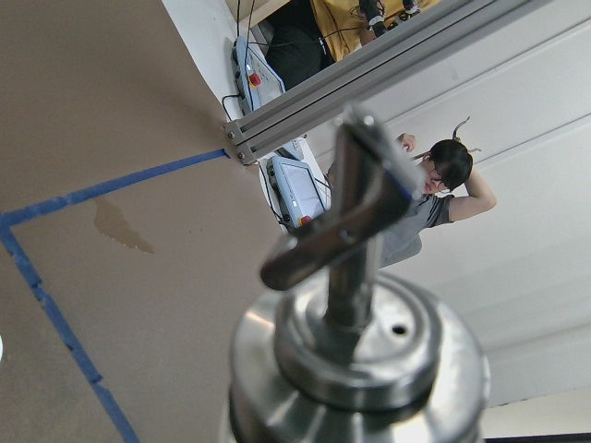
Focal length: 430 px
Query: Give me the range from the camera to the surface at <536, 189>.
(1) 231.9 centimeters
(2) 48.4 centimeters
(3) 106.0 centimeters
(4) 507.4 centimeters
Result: 1
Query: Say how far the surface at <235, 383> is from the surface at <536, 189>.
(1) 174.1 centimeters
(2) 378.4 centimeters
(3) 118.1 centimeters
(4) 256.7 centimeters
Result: 4
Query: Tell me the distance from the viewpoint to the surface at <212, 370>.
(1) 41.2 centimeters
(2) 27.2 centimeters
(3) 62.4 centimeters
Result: 1
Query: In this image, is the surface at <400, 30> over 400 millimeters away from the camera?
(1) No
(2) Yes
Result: 2
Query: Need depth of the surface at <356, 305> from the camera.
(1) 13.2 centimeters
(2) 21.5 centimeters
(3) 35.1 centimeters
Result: 1
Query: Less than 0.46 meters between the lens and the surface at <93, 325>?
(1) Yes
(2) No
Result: 1
